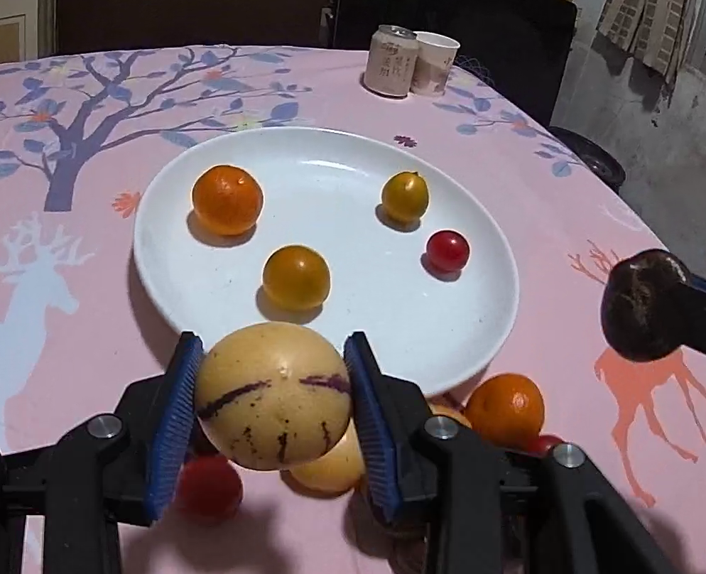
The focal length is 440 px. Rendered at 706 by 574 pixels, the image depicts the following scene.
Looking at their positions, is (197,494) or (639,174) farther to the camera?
(639,174)

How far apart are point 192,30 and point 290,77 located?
0.836 metres

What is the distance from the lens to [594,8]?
4.299ft

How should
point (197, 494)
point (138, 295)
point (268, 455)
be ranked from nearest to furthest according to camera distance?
point (268, 455)
point (197, 494)
point (138, 295)

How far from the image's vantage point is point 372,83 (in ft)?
1.810

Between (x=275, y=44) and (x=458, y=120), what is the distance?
93.6 centimetres

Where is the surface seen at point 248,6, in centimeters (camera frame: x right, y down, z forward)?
(-28.6, -84.6, 109.8)

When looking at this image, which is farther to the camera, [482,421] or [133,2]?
[133,2]

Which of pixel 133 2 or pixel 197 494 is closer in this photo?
pixel 197 494

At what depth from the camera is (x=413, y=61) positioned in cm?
53.2

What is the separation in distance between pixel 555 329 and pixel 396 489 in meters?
0.284

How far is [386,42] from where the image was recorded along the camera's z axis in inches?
19.93

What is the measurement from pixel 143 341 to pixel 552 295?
0.307 metres

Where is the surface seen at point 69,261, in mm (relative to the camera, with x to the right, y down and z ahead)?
(-186, -13, 246)

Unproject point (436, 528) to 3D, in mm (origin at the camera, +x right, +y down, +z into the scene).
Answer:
(16, 40, 65)

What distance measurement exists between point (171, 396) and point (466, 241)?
25.5 centimetres

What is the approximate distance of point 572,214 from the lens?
0.438 meters

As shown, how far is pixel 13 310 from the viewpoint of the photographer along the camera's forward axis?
0.207 m

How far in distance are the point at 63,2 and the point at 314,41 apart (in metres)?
0.811

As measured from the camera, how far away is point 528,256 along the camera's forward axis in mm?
370

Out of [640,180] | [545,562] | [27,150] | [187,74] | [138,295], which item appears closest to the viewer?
[545,562]

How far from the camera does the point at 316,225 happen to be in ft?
1.058

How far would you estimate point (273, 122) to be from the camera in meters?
0.441
